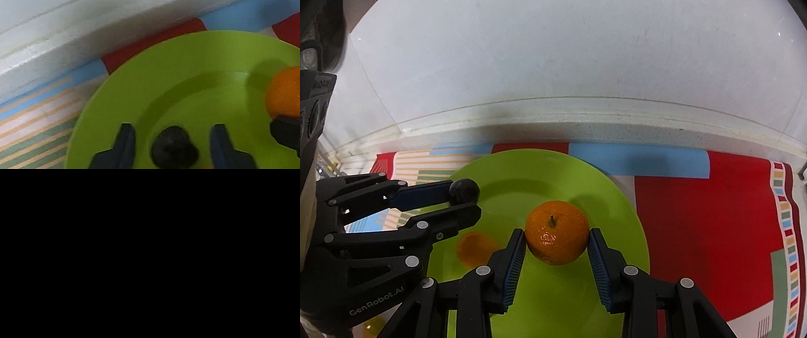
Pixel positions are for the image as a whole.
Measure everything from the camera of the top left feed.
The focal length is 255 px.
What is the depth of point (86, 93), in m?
0.17
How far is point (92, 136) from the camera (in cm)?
14.6
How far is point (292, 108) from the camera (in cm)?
13.4
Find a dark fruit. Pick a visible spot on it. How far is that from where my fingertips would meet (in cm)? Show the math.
Where the fingertips would meet: pixel (172, 132), depth ≈ 13.1 cm
Dark fruit: pixel (173, 150), depth ≈ 13.5 cm
Ahead = object depth - fingertip depth = 13.5 - 13.1 = 0.4 cm
Right of the fingertips ≈ 0.1 cm
Down from the fingertips ≈ 1.1 cm
Straight-line distance = √(ahead² + right² + down²) = √(0.4² + 0.1² + 1.1²) = 1.2 cm
